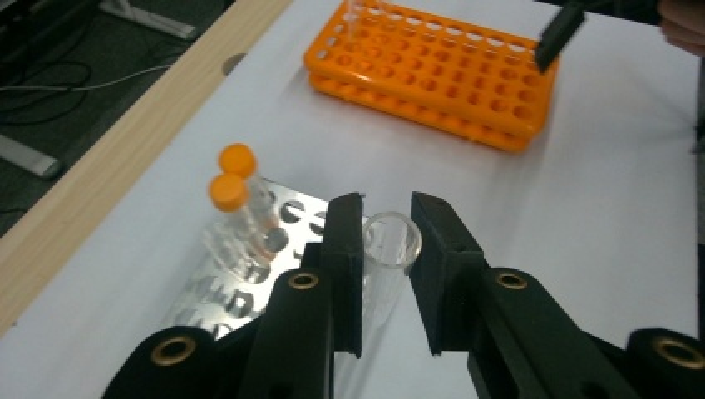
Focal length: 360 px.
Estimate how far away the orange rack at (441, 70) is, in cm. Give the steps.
Actual size ≈ 24.1 cm
Edges: (318, 36), (550, 104)
Size in the image = √((550 − 318)² + (104 − 36)²) = 242 px
Distance from the camera = focal length × actual size / size in the image = 360 × 24.1 / 242 = 35.9 cm
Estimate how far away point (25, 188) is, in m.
1.14
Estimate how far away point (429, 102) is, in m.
0.34
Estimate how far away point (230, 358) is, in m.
0.06
